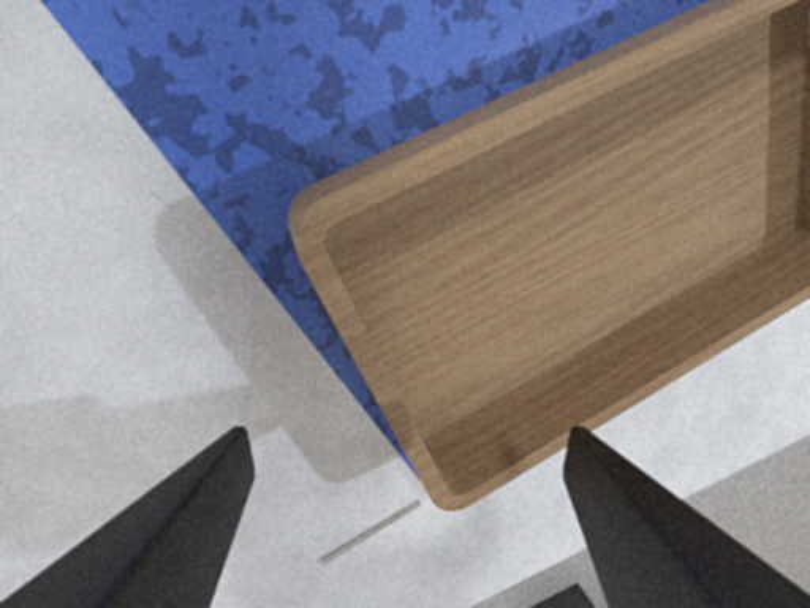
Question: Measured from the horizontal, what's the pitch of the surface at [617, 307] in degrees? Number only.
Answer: 0

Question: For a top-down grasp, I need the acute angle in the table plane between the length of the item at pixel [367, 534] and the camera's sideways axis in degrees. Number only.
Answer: 23

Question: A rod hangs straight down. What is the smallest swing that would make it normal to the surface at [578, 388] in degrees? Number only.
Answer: 90

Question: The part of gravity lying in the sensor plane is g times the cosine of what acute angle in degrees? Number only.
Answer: 63

